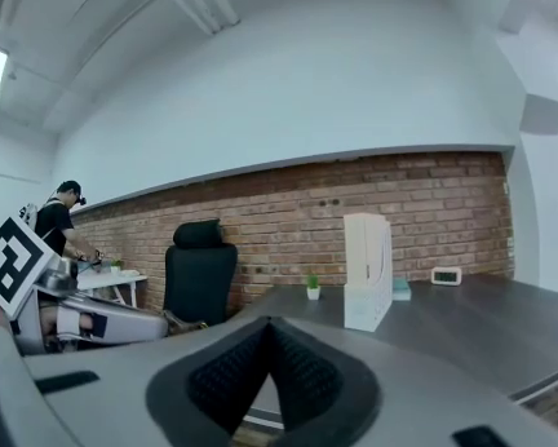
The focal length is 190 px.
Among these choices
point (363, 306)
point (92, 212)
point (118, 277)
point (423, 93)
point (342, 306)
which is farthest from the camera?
point (92, 212)

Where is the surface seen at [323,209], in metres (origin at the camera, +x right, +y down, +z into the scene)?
(0.237, -0.072, 1.019)

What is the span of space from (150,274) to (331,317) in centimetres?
141.6

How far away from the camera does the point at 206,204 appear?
1.229 m

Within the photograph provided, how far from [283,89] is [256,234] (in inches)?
33.55

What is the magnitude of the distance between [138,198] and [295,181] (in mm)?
1351

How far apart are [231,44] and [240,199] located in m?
1.207

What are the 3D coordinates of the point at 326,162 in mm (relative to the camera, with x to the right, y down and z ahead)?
(261, -337, 1029)

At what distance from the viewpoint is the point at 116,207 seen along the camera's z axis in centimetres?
154.7

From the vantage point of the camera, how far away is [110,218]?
1574 mm

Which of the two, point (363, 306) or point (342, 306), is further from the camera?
point (342, 306)

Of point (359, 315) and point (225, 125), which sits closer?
point (359, 315)

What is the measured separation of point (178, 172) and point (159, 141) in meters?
0.373

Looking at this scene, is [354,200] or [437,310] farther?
[354,200]

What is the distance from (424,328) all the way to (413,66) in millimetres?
1262

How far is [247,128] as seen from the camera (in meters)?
1.024

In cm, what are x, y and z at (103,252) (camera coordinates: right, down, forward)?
(-180.3, 31.0, 158.4)

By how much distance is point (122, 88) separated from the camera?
1.532 meters

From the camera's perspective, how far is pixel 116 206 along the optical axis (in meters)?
1.548

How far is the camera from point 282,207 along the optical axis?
1.084 m

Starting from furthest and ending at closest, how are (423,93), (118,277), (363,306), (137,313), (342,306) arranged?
(118,277), (423,93), (342,306), (363,306), (137,313)

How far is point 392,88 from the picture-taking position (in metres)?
0.812

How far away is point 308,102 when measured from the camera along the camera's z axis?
0.933m
